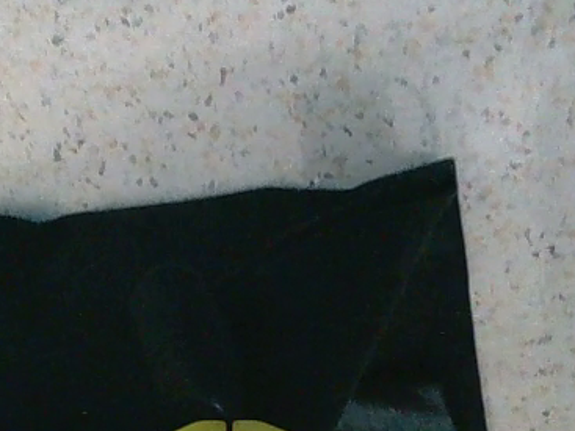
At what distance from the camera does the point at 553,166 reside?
185mm

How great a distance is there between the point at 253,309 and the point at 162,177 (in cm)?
5.1

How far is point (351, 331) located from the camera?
0.184m

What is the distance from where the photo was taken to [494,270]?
0.626 ft

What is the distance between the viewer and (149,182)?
195 millimetres

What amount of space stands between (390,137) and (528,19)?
4.9 centimetres

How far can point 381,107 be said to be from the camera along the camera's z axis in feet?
0.610

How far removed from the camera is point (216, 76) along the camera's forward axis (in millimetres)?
188

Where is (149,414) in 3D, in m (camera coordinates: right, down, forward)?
(-0.046, 0.066, 0.197)

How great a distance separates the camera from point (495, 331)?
7.62 inches

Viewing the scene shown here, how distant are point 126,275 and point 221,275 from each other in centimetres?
3.2

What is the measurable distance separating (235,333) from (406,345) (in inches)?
2.07

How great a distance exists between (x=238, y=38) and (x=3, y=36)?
3.05 inches

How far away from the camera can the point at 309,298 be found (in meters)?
0.185

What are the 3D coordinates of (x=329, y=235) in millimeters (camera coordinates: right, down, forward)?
(12, 6, 187)

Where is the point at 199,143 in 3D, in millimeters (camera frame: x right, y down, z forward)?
(-28, -23, 192)

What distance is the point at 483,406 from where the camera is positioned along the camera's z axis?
7.73 inches

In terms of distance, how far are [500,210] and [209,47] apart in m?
0.100
